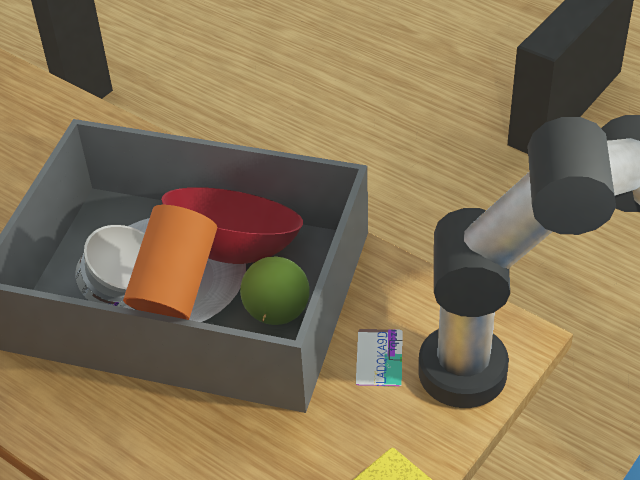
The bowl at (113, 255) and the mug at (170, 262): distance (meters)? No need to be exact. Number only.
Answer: 0.2
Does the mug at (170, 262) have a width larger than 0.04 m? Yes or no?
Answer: Yes.
